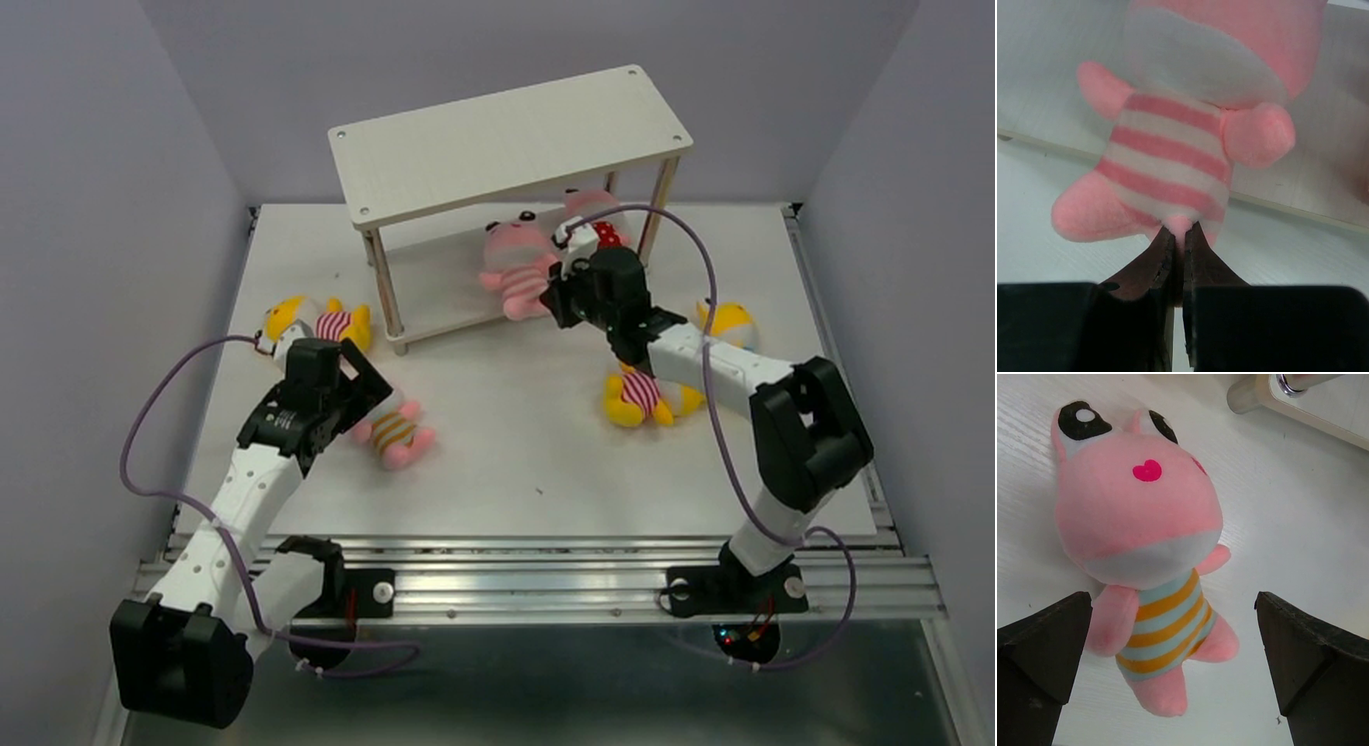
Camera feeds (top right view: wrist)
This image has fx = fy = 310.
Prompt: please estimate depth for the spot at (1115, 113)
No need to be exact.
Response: 177 millimetres

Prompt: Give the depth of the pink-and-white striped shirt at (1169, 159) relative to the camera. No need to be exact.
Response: 146 millimetres

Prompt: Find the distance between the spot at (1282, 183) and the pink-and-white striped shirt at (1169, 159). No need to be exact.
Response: 115 millimetres

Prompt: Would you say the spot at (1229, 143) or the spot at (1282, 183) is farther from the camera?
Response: the spot at (1282, 183)

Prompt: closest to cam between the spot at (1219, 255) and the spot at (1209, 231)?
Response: the spot at (1209, 231)

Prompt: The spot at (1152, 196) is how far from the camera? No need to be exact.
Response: 144 millimetres

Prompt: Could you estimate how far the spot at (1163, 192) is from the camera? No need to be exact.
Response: 143 millimetres

